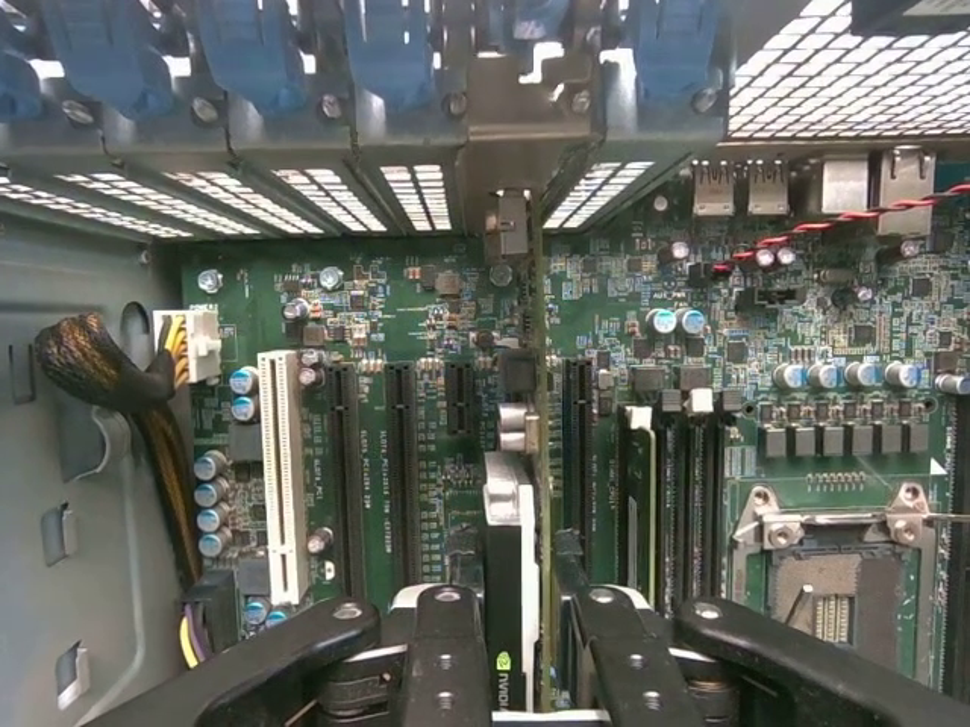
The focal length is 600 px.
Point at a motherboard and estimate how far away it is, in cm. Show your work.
Pixel: (749, 417)
Opposite edges: (192, 389), (953, 444)
Size in pixels = sqrt((953 - 192)^2 + (444 - 389)^2) = 763 px
True size: about 27.5 cm
Depth = focal length * true size / size in pixels = 600 * 27.5 / 763 = 21.6 cm
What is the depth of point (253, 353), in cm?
20.7
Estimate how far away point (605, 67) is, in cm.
9.7
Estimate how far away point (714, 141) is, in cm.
10.1
